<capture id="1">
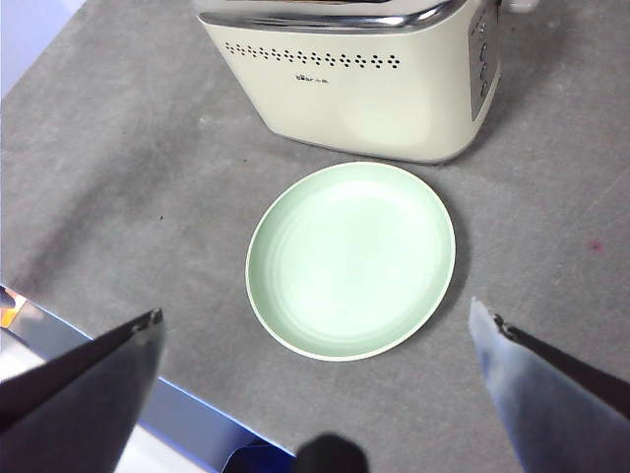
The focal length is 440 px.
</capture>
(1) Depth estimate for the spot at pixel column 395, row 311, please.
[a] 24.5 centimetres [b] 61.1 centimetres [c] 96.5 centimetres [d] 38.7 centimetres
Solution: d
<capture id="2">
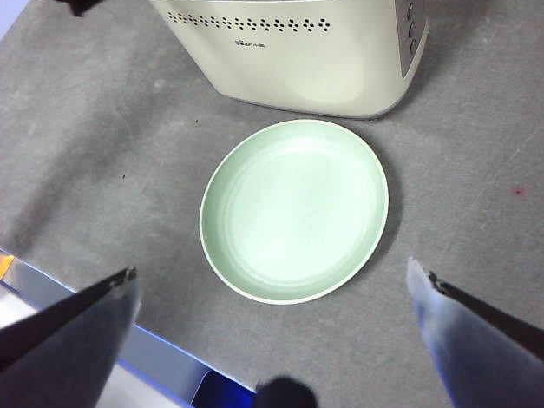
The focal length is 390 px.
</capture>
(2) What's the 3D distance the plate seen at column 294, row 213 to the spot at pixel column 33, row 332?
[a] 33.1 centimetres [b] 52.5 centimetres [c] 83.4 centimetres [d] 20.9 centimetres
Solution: a
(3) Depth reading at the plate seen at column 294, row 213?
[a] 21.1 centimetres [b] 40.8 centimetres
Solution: b
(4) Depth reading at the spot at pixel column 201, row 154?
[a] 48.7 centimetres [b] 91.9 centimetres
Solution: a
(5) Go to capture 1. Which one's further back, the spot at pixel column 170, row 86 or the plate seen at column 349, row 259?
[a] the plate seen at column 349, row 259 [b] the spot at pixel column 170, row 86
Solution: b
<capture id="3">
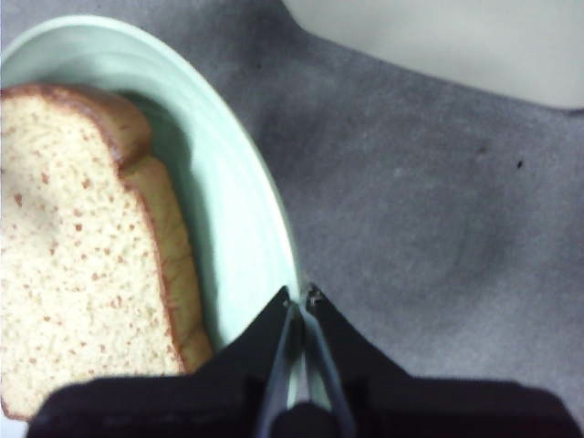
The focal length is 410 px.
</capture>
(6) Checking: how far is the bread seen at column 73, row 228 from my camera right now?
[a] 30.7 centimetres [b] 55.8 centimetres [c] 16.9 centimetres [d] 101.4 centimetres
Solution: c
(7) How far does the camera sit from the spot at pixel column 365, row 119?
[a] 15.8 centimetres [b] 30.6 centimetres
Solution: b
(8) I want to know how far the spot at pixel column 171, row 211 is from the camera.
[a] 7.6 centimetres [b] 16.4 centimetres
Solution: b
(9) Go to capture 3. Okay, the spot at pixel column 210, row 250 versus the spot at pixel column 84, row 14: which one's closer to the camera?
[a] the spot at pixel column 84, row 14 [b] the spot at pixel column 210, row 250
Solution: b
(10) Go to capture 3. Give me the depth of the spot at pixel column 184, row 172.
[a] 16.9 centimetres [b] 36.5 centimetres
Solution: a
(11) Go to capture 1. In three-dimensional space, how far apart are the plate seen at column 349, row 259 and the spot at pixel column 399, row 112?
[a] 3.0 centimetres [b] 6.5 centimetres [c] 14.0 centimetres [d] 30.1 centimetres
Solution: c
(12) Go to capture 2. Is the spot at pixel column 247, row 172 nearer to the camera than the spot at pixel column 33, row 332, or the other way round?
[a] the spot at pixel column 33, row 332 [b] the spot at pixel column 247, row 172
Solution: a
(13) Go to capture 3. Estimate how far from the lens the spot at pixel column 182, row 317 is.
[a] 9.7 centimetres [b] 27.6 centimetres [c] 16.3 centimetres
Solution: c
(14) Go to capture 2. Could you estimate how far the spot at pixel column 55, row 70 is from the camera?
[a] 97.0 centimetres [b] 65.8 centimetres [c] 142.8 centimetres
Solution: b
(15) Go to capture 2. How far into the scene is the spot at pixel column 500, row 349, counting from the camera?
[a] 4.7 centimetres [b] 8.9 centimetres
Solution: b
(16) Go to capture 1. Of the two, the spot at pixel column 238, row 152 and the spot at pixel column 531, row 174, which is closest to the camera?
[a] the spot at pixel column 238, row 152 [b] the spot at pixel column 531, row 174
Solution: b
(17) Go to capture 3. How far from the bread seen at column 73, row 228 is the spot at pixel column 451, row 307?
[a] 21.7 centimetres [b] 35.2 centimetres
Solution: a
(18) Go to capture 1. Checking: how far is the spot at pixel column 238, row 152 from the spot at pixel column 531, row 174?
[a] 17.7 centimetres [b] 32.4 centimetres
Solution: b
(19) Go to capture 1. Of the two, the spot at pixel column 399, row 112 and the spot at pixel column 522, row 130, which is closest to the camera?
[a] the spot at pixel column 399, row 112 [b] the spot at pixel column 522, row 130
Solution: a
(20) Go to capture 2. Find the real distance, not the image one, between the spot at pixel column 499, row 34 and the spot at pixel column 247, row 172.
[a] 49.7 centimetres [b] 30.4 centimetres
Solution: b
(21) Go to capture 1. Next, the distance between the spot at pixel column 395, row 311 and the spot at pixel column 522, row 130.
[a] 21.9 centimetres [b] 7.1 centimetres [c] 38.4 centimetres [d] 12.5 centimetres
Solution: a
